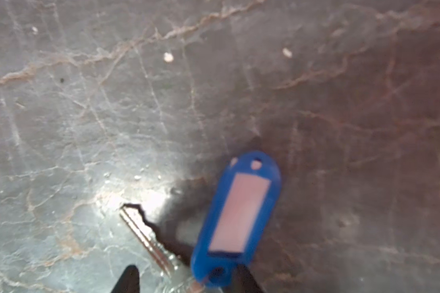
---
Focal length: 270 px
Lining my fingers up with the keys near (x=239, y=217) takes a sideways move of 0.019 m right.
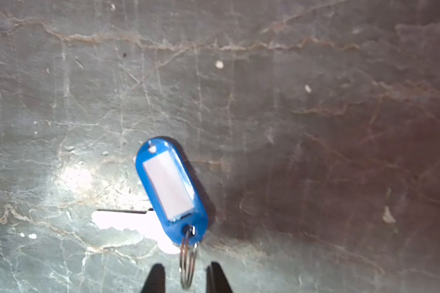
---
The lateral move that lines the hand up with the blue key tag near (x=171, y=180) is 0.006 m left.
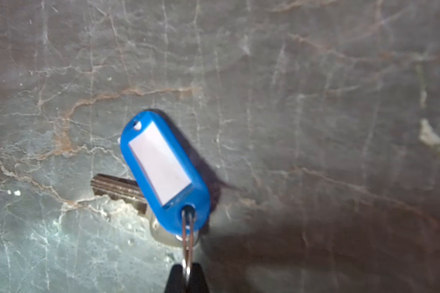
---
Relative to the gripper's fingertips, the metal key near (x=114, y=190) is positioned 0.030 m left, 0.013 m up and 0.030 m forward.
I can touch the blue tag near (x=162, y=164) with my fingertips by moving 0.008 m left, 0.031 m up and 0.023 m forward.
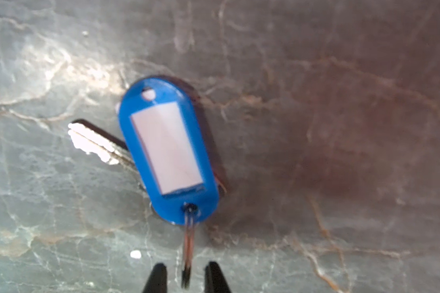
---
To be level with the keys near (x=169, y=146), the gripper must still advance 0.008 m.
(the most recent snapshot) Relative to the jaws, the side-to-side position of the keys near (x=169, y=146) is 0.005 m left.
